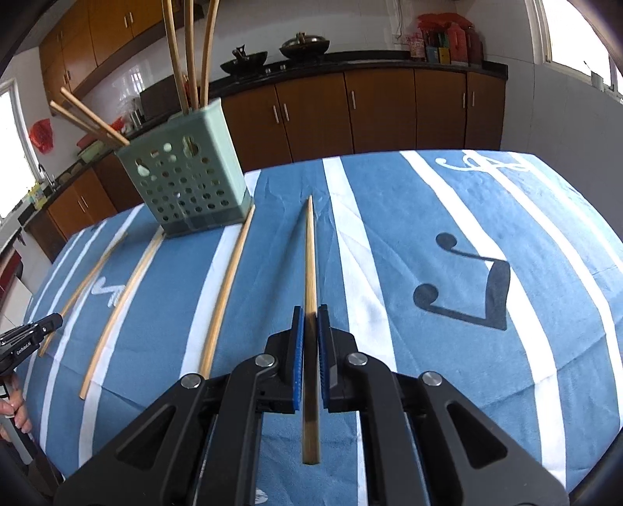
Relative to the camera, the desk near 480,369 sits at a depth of 11.7 centimetres.
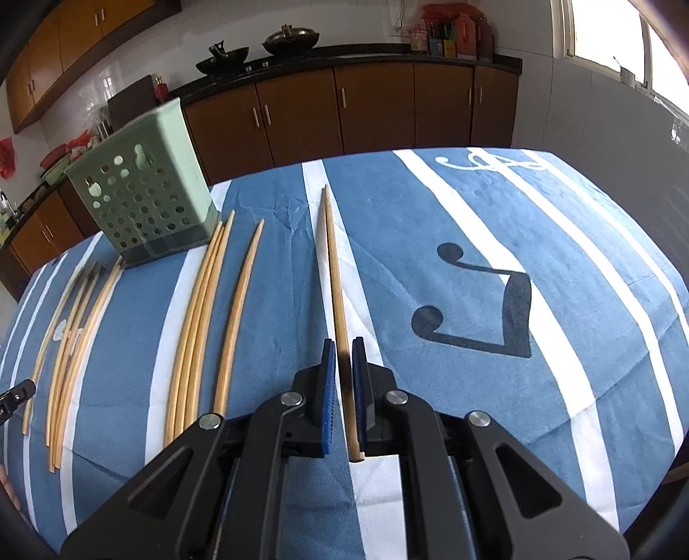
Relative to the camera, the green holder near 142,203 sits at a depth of 19.0 centimetres.
